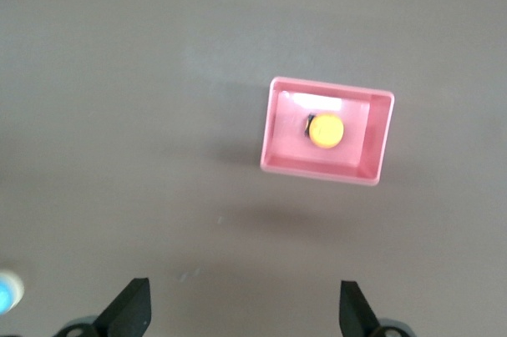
forward reach from fingertips to the pink box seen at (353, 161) (inches) = 11.7
forward distance from the jaw tips along the gripper's axis to the yellow button (inches) = 8.2
the pink box offset left or right of the jaws (inches) = right: 5.2
